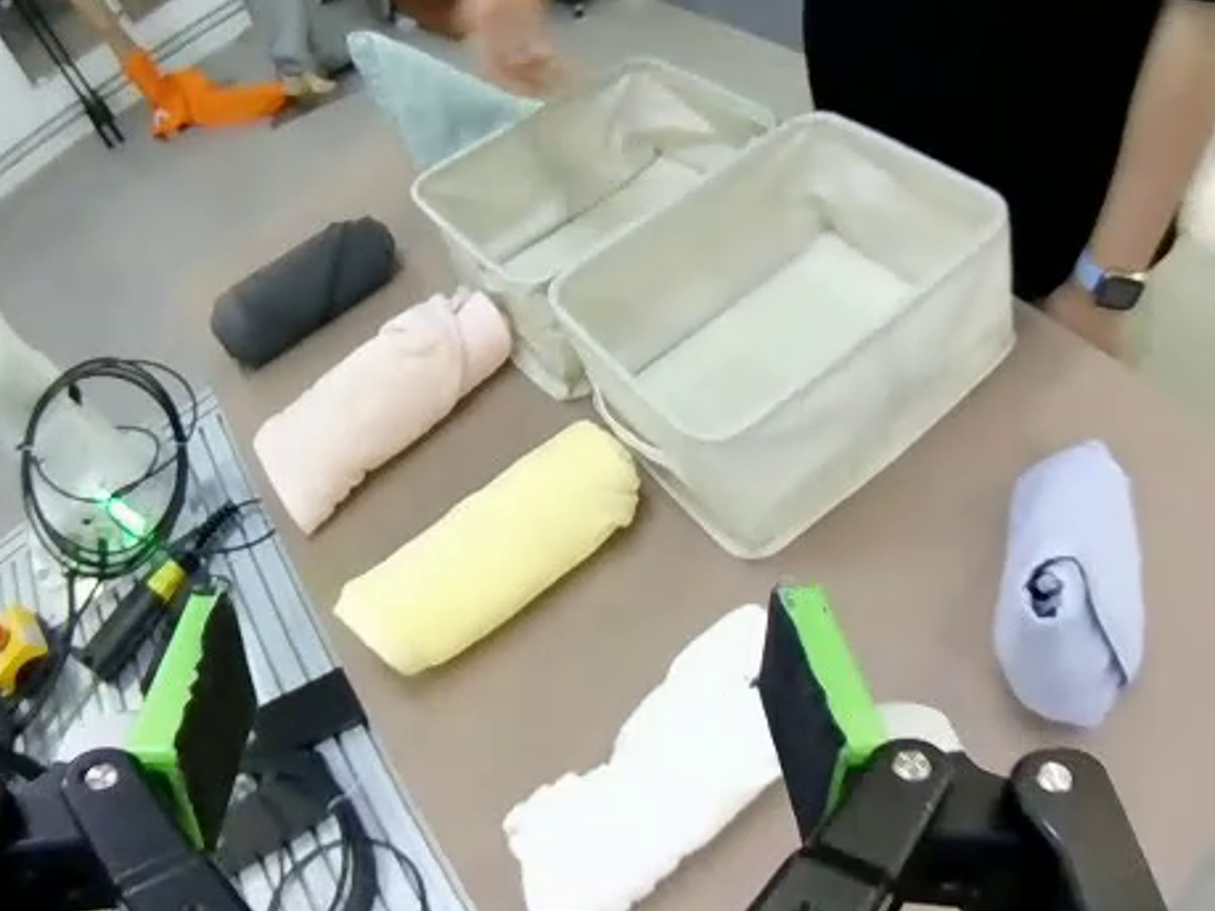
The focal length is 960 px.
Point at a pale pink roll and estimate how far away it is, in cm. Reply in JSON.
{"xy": [398, 385], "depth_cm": 79.2}
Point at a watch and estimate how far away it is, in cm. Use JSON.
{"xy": [1115, 292], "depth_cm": 65.6}
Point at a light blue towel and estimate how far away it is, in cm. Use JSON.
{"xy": [1070, 610], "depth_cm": 36.2}
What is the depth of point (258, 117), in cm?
364.9
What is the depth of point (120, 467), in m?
1.05
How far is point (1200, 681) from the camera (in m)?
0.45
